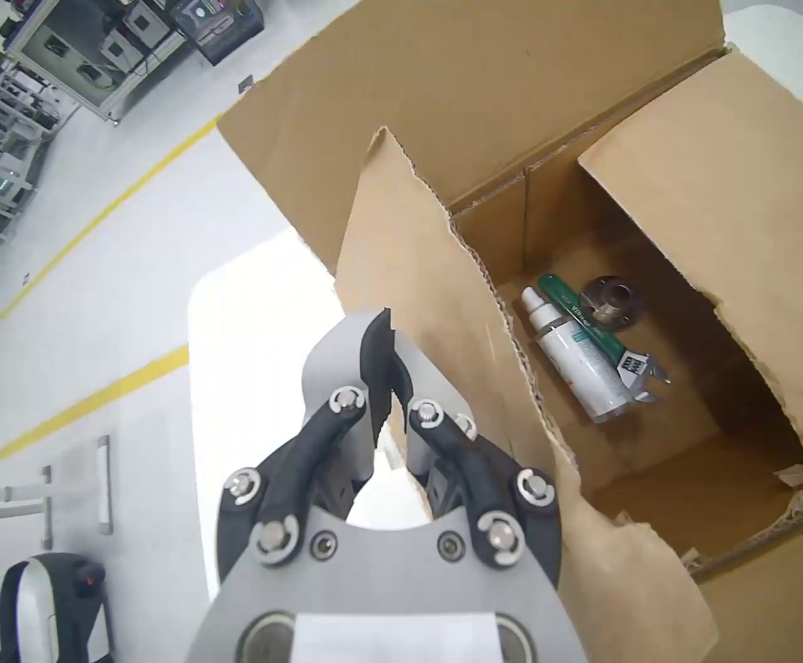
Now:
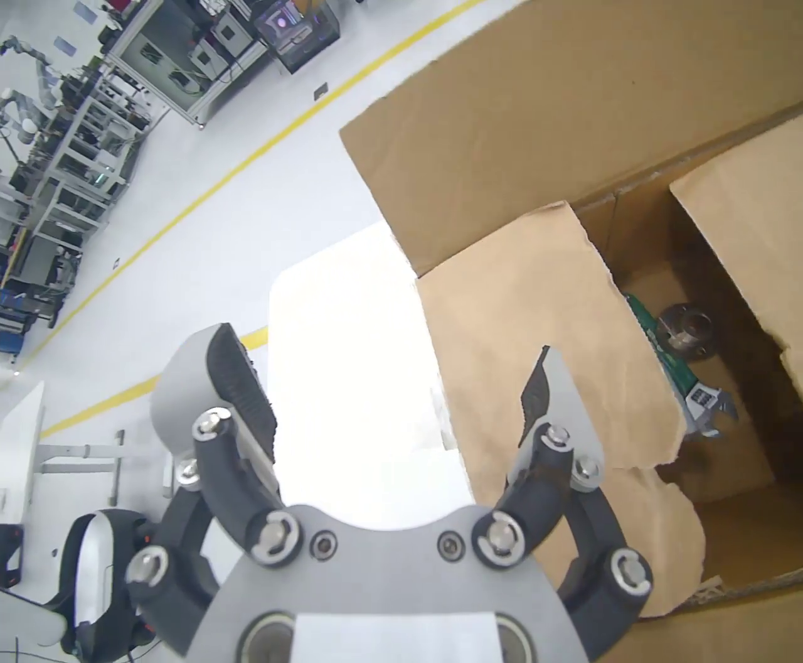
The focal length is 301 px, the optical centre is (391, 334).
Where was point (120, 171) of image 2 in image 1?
[26, 175]
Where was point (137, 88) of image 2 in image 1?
[43, 84]
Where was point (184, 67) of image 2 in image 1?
[93, 60]
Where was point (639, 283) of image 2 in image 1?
[560, 262]
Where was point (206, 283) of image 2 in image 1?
[129, 294]
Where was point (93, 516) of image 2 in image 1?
[26, 563]
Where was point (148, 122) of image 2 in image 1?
[56, 120]
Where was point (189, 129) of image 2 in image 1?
[102, 126]
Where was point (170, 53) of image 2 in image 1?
[78, 45]
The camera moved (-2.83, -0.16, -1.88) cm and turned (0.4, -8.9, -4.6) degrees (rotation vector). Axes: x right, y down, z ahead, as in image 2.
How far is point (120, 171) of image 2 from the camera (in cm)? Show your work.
Match in image 1: (26, 175)
Lens distortion: too large to triangulate
Estimated depth ≈ 350.2 cm
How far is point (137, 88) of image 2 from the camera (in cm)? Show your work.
Match in image 1: (43, 84)
Lens distortion: too large to triangulate
Estimated depth ≈ 398.9 cm
